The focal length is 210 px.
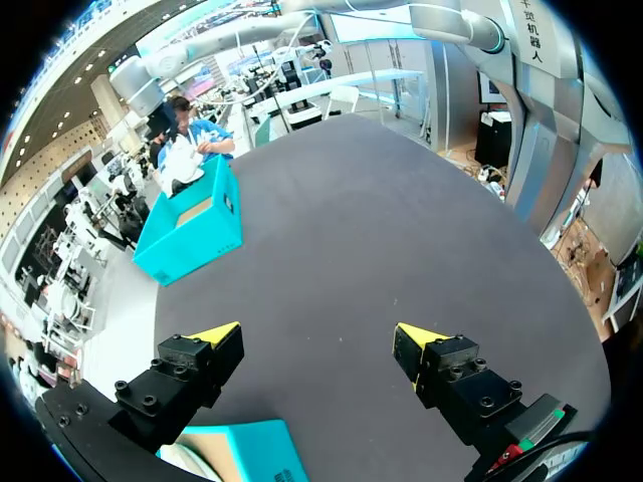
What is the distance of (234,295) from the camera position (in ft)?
1.401

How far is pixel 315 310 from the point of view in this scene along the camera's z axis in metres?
0.363

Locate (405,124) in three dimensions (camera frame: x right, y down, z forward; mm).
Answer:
(1188, -1689, 2418)

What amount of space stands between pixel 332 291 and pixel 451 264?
23.2cm

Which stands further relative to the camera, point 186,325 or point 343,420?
point 186,325

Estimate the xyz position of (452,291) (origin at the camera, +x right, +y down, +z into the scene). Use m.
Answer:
(0.231, 0.079, 0.312)

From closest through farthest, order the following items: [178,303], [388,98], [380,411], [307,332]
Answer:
[380,411], [307,332], [178,303], [388,98]

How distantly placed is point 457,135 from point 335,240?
2151 mm

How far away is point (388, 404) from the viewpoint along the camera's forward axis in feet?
0.768

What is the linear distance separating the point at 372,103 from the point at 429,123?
6.632ft

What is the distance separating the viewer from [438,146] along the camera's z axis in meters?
1.738

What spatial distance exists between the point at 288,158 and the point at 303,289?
22.39 inches

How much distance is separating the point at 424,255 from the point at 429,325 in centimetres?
13.8

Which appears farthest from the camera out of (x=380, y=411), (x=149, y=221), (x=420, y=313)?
(x=149, y=221)

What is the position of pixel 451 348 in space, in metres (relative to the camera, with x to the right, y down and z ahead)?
(0.050, 0.039, 0.062)

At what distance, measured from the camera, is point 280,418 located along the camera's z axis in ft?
0.826

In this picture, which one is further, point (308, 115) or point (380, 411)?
point (308, 115)

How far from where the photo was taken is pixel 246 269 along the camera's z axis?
0.465 m

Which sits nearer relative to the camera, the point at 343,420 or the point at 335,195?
the point at 343,420

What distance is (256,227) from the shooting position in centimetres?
54.9

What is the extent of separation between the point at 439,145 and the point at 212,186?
2.069 metres

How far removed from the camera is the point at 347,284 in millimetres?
379

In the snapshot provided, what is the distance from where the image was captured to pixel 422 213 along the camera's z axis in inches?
17.06
